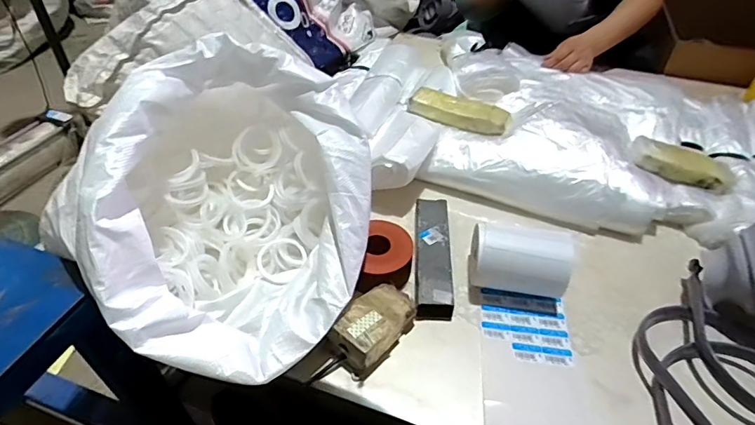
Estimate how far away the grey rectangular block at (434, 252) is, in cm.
65.1
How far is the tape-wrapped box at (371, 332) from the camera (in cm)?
55.8
